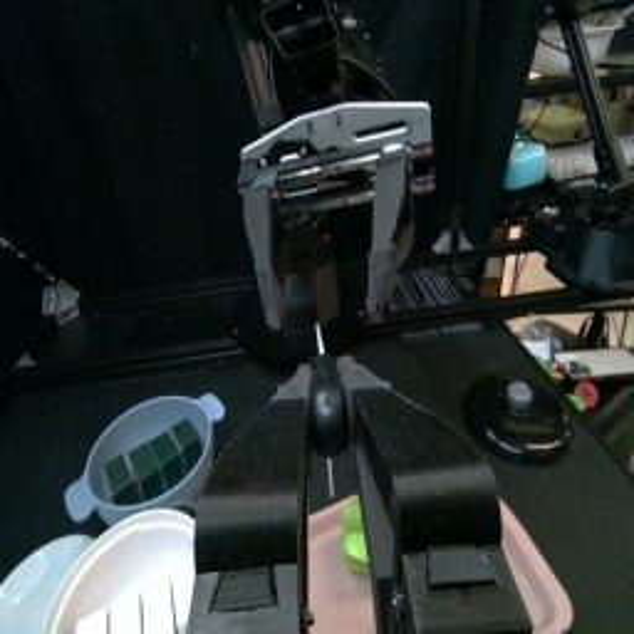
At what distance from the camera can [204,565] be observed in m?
0.070

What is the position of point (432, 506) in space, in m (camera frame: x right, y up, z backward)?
(0.021, -0.026, -0.072)

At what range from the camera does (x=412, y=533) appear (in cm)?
7.2

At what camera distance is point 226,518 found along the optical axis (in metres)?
0.071

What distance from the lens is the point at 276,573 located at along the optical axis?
0.071 meters

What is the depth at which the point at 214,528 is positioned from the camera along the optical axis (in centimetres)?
7.1

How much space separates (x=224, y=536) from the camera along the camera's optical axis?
70 mm

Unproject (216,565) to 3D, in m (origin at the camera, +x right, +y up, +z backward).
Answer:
(-0.019, -0.034, -0.070)

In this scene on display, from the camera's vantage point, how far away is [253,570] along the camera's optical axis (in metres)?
0.071

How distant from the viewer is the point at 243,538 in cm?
7.0

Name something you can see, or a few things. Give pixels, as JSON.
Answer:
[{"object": "dark handle", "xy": [323, 407]}]
